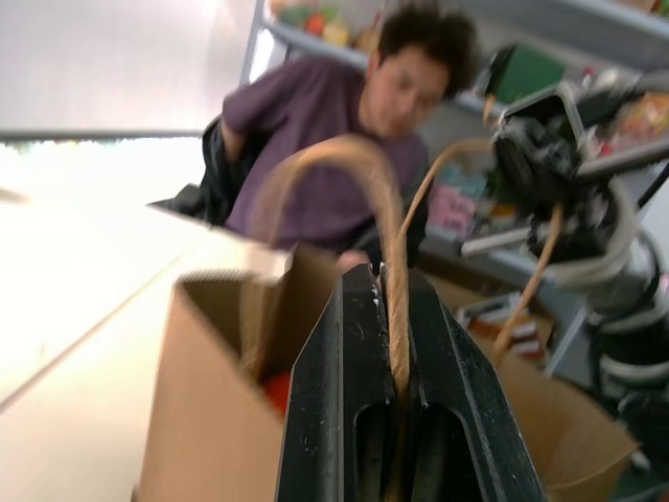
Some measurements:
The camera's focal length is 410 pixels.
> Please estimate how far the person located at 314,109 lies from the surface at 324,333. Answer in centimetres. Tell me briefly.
About 84.7 cm.
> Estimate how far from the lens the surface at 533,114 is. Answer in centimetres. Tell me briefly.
I'd estimate 23.6 cm.
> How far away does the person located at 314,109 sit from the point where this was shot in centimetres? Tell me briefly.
Approximately 85.7 cm.
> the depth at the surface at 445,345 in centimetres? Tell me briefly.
6.6 cm from the camera.
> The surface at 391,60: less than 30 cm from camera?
Nope.
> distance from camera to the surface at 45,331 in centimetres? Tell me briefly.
The surface at 45,331 sits about 34.4 cm away.
